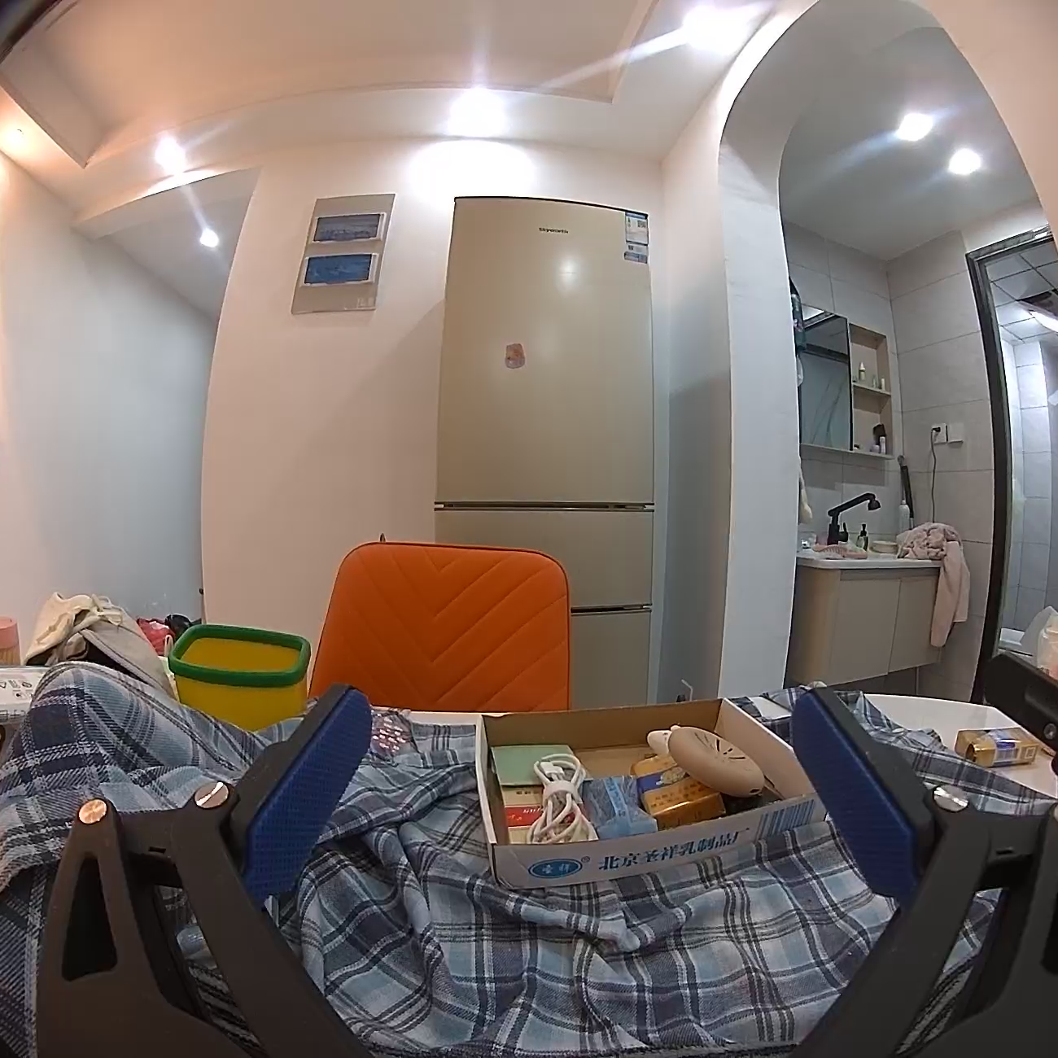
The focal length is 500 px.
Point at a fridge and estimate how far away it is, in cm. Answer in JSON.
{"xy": [546, 454], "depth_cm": 113.7}
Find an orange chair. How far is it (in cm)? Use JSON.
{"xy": [440, 626], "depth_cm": 61.5}
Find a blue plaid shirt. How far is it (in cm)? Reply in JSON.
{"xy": [546, 935], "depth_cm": 20.6}
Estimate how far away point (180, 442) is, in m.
2.454
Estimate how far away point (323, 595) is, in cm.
152.2
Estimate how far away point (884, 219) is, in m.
1.567
